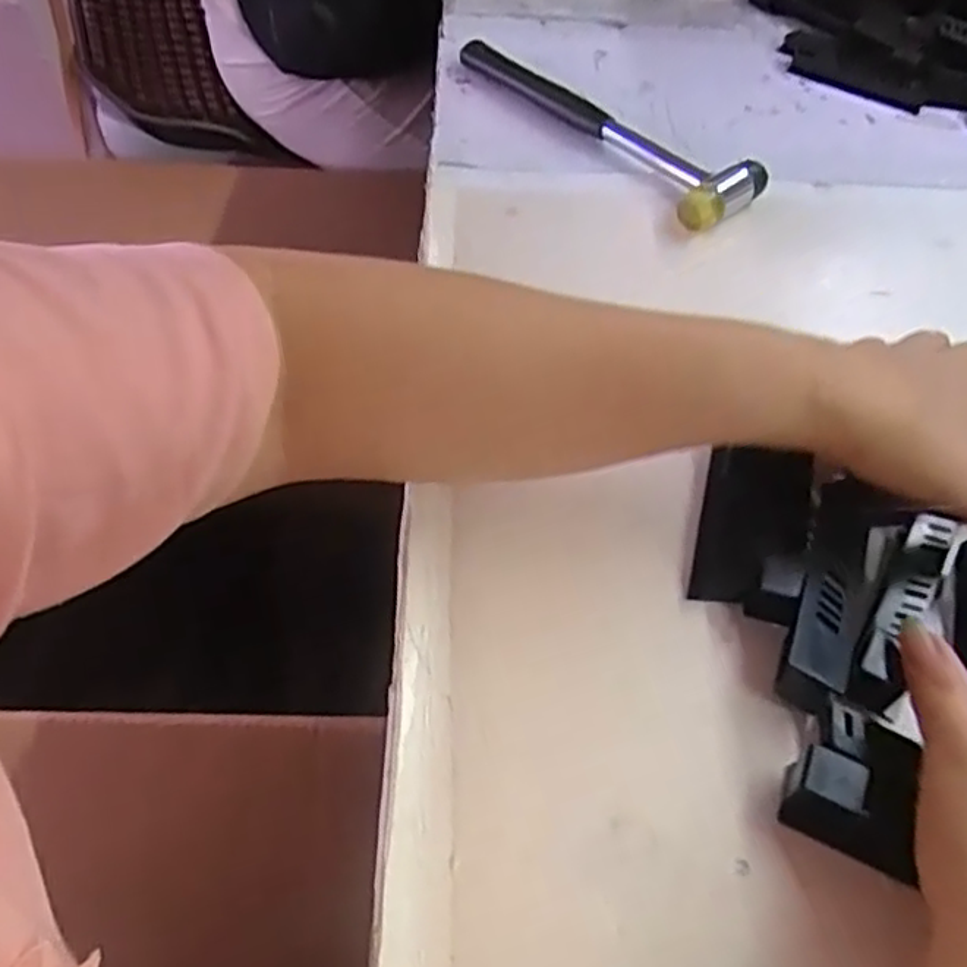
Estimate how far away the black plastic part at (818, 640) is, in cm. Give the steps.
Edges: (834, 573), (799, 711)
Real size ≈ 5.5 cm
Apparent size = sqrt((834 - 799)^2 + (711 - 573)^2) = 142 px
Focal length ≈ 850 px
Distance from the camera = focal length * real size / apparent size = 850 * 5.5 / 142 = 32.9 cm
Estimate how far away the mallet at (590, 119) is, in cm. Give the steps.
Edges: (459, 56), (765, 190)
Real size ≈ 21.8 cm
Apparent size = sqrt((765 - 459)^2 + (190 - 56)^2) = 334 px
Distance from the camera = focal length * real size / apparent size = 850 * 21.8 / 334 = 55.5 cm
